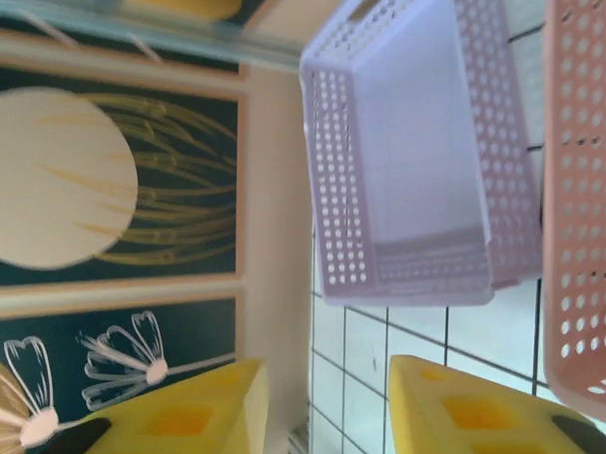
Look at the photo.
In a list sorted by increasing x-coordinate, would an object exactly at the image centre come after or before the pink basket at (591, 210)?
Before
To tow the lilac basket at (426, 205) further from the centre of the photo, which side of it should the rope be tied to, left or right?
Right
